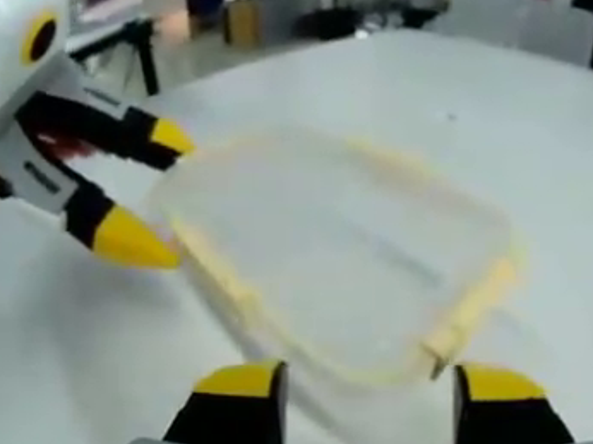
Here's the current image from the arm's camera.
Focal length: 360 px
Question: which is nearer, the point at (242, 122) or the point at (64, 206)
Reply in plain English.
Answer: The point at (64, 206) is nearer the lens.

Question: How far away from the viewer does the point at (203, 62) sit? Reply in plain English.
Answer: Around 4331 millimetres.

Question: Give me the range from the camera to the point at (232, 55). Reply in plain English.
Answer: 4380 millimetres from the camera.

